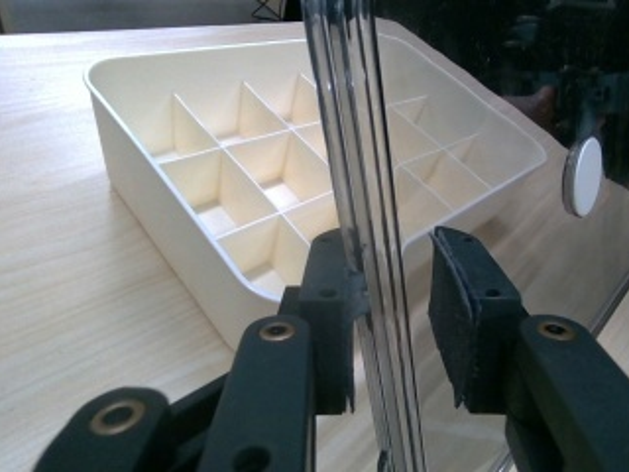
Need the farther of point (179, 130) and point (181, 219) from the camera. Answer in JSON.
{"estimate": "point (179, 130)"}
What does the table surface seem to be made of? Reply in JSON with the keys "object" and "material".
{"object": "table surface", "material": "light wood or wood-look laminate"}
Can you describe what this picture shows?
A dark gripper is in front of an off-white container with compartments on a pale wood-grain surface, with the edge of a clear panel standing upright between its jaws.
Is it more than 18cm from the camera to point (152, 83)? Answer in JSON.
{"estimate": true}
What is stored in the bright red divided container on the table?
The divided container is cream-white, not red, and its visible compartments look empty.
Which of the two, the tray @ (230, 185) or point (118, 360), is further from the camera? Answer in JSON.
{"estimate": "tray @ (230, 185)"}
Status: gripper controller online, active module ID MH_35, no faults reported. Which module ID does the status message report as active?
MH_35
